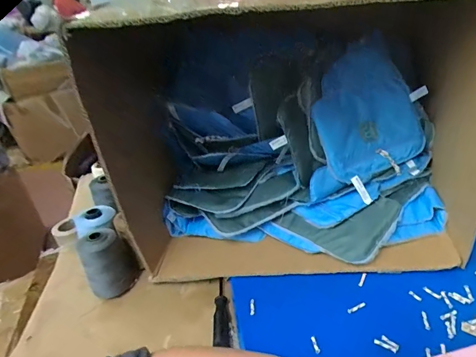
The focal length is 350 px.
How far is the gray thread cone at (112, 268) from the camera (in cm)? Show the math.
Endpoints: (97, 230), (122, 295)
Actual size ≈ 11.9 cm
Size in the image = √((122 − 97)² + (295 − 230)²) = 70 px
Depth = focal length × actual size / size in the image = 350 × 11.9 / 70 = 59.5 cm
